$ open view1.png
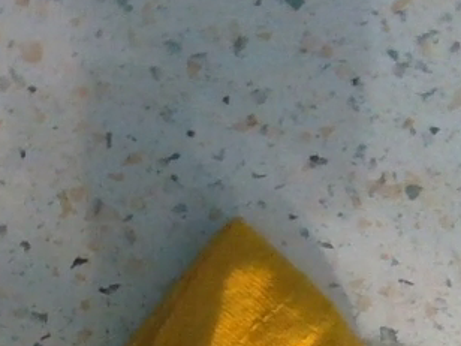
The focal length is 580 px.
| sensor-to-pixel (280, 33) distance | 0.10 m |
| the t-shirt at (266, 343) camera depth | 0.10 m |
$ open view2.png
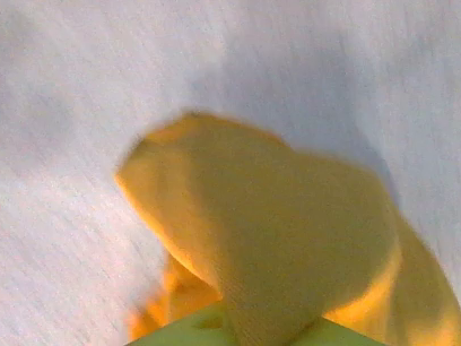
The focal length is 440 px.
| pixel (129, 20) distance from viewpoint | 0.51 m |
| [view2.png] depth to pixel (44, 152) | 0.48 m |
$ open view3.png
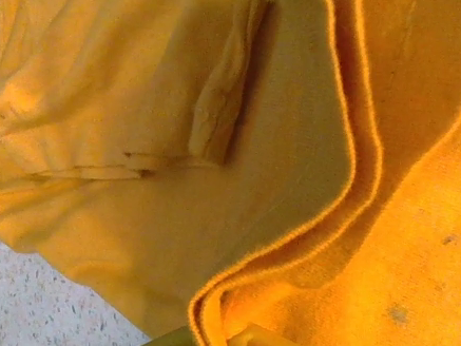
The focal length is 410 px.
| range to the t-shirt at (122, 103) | 0.17 m |
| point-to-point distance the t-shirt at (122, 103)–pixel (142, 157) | 0.04 m |
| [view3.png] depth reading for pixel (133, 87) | 0.16 m |
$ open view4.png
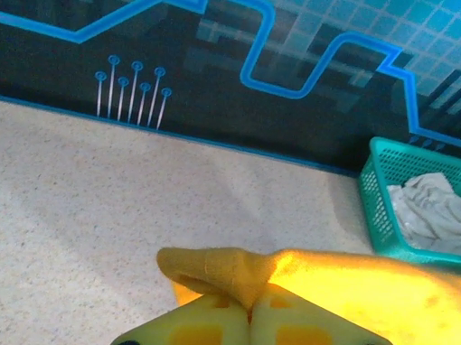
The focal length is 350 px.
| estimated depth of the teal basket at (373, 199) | 0.69 m |
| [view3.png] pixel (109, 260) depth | 0.17 m |
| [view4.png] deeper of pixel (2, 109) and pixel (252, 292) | pixel (2, 109) |
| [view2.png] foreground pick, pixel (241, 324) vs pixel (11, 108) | pixel (241, 324) |
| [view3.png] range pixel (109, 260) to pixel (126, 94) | 0.07 m |
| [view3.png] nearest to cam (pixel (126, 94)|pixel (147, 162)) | pixel (147, 162) |
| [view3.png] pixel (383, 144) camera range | 0.10 m |
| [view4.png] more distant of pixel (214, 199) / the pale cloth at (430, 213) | the pale cloth at (430, 213) |
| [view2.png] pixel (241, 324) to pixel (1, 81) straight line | 0.55 m |
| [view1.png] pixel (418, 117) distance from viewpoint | 0.11 m |
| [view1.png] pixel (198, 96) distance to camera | 0.10 m |
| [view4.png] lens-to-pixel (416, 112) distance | 0.67 m |
